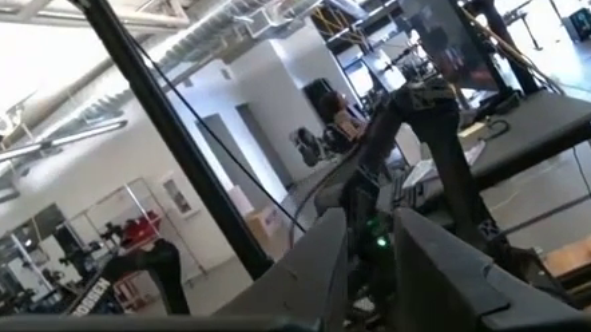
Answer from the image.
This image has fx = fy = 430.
- Determine whether the point at x=48, y=178 is positioned farther from the camera than the point at x=515, y=103. (yes/no)
- Yes.
- I'd like to know which is nearer the camera: the point at x=63, y=130 or the point at x=555, y=271.
- The point at x=555, y=271.
- Depth estimate for the point at x=337, y=248, please. (Unit: m)
- 0.08 m.
- Please tell me the depth of the point at x=32, y=133 as seen from the camera. (Unit: m)
- 5.22 m.
- Find the depth of the point at x=0, y=197. (Unit: m)
- 5.39 m.
- How far apart, point to point, are the point at x=337, y=248 and the point at x=63, y=130, in m?
- 5.93 m.
